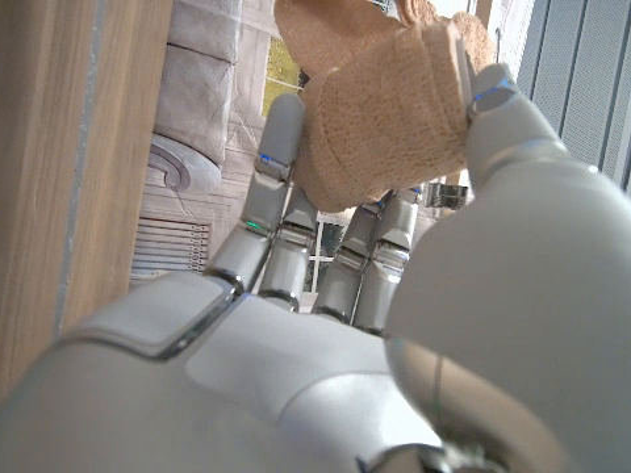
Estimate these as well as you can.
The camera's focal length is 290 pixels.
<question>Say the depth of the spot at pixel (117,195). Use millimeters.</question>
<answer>About 468 millimetres</answer>
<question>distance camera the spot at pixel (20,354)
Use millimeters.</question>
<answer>About 295 millimetres</answer>
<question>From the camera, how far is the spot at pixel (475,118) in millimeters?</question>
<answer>About 87 millimetres</answer>
